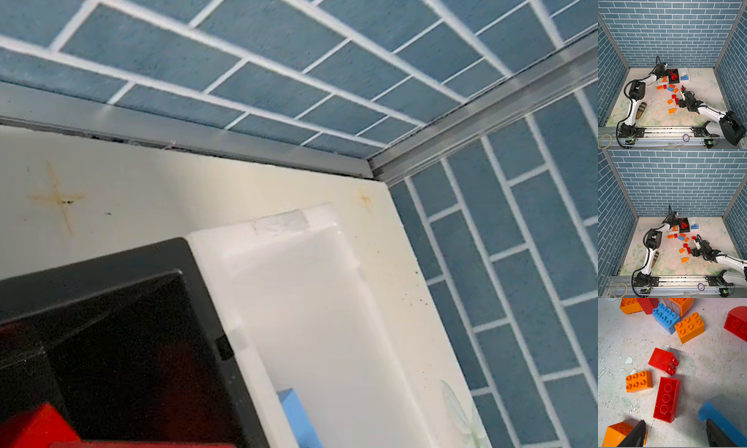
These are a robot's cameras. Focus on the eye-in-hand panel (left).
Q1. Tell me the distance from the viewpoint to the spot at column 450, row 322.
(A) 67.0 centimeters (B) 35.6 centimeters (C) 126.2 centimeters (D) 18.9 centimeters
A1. (A) 67.0 centimeters

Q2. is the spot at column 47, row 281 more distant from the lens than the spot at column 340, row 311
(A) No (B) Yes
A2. (A) No

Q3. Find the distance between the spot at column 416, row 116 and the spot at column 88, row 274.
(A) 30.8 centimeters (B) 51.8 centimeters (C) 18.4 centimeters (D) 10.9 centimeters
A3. (B) 51.8 centimeters

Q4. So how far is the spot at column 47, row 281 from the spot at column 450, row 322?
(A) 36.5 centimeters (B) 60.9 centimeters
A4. (B) 60.9 centimeters

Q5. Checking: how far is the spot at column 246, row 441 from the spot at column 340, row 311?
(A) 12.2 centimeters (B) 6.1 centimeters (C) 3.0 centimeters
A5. (A) 12.2 centimeters

